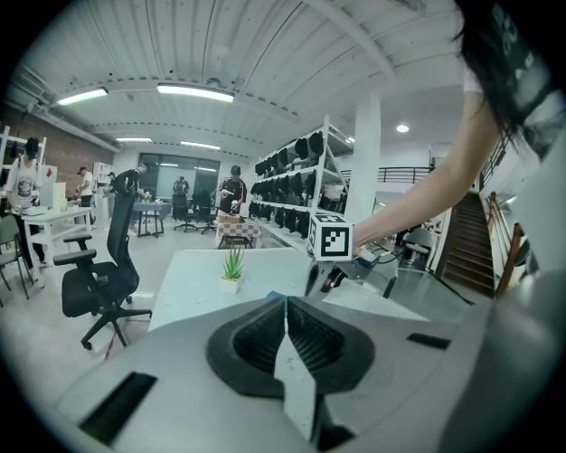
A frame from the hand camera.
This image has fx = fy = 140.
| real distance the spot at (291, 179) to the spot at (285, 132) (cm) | 244 |
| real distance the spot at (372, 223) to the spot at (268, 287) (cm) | 33 |
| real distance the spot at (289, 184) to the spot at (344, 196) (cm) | 68 |
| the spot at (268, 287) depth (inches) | 16 |
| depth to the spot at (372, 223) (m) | 0.22 |
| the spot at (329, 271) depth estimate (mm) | 239 |
